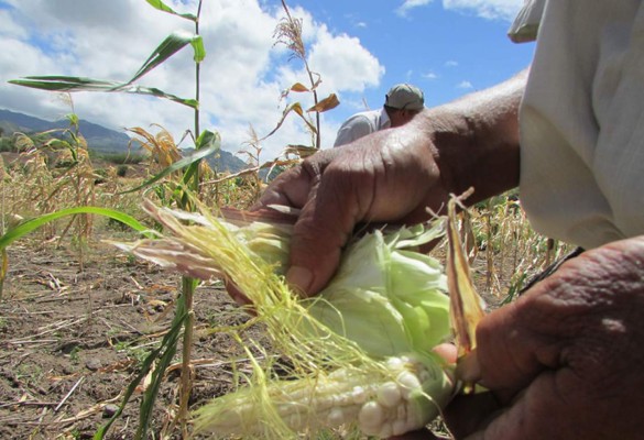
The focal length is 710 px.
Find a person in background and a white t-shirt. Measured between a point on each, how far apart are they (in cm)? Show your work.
Person in background: pixel (384, 116), depth ≈ 404.9 cm
White t-shirt: pixel (362, 125), depth ≈ 366.3 cm
Difference across the image ≈ 18.2 cm
Depth difference = 404.9 - 366.3 = 38.6 cm
Total distance = √(difference across the image² + depth difference²) = √(18.2² + 38.6²) = 42.7 cm
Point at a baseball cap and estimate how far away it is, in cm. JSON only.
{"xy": [405, 97], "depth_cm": 406.9}
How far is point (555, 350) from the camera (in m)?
1.246
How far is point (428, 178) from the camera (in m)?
1.634
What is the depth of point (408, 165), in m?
1.605
